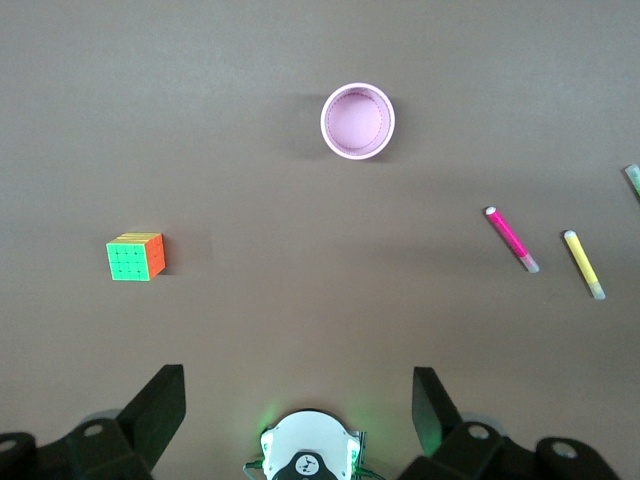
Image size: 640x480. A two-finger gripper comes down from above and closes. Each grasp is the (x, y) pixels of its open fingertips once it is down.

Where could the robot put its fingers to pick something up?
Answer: [[358, 99], [360, 76]]

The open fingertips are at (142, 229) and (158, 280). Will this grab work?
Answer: Yes

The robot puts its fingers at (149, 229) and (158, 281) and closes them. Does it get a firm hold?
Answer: Yes

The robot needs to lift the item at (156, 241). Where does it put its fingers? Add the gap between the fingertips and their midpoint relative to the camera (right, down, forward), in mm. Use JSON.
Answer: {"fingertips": [[143, 229], [151, 281]], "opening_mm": 88, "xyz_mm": [-278, 19, 612]}

